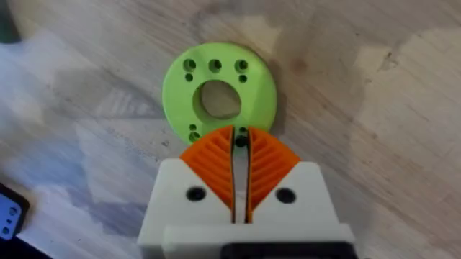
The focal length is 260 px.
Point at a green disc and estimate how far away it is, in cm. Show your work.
Location: (221, 61)
Edges: (162, 99), (273, 81)
Size in the image = √((273 − 162)² + (99 − 81)²) = 112 px
Physical size ≈ 8.4 cm
Depth = focal length × physical size / size in the image = 260 × 8.4 / 112 = 19.5 cm
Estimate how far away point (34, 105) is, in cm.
25.4
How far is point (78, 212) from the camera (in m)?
0.291
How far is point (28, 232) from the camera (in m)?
0.316
